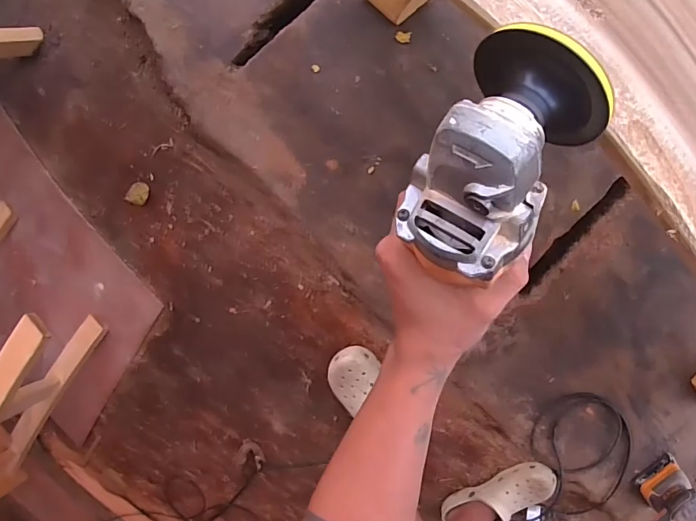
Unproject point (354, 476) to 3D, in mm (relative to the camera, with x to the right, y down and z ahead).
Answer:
(-1, 148, 317)

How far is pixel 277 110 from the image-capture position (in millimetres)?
739

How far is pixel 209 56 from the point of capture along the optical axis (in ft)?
2.382

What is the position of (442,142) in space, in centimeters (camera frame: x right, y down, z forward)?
(4.3, -5.8, 22.8)

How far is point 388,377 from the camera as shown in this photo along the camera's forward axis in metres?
0.325

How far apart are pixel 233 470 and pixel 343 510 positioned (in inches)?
31.90

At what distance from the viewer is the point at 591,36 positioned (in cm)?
23.7

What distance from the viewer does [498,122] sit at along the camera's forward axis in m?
0.216

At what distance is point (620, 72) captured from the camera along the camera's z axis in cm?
24.0

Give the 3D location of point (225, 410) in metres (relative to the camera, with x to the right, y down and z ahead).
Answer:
(-0.275, 0.303, 0.992)

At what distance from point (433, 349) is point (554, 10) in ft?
0.731

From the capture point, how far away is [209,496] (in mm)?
1059

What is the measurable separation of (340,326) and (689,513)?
77.1cm

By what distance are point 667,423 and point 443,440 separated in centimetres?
46.2

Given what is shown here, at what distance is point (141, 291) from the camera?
926mm

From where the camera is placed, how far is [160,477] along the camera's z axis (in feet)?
3.542
